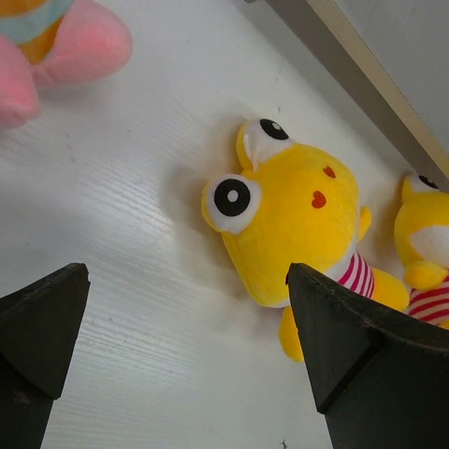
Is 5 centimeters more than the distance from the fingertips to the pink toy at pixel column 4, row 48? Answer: no
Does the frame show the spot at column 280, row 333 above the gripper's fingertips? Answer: no
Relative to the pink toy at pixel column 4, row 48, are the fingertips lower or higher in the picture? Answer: lower
